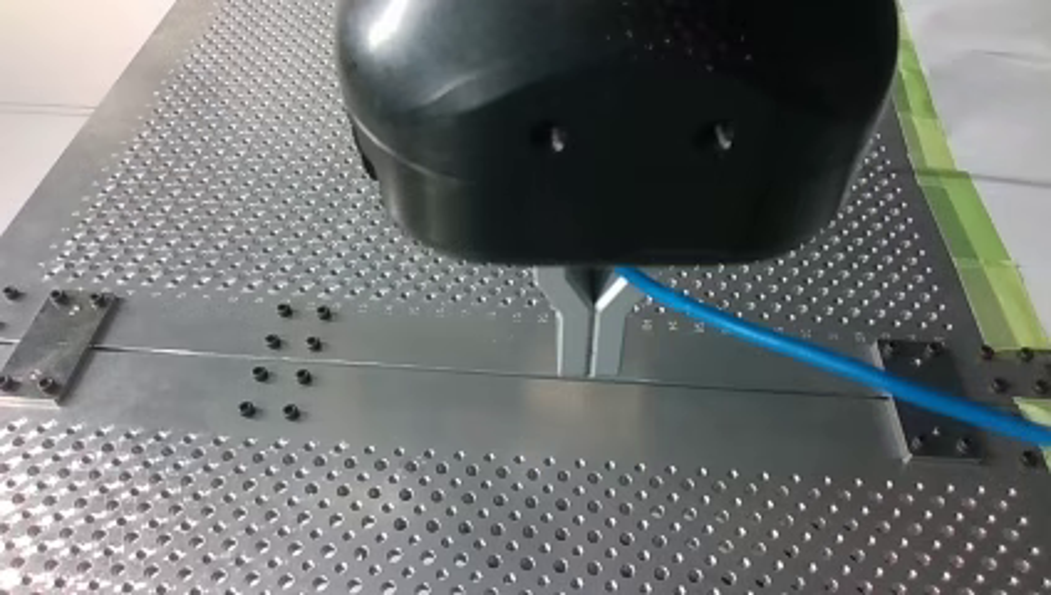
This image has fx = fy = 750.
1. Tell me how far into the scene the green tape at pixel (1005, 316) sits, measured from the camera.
Around 0.588 meters.
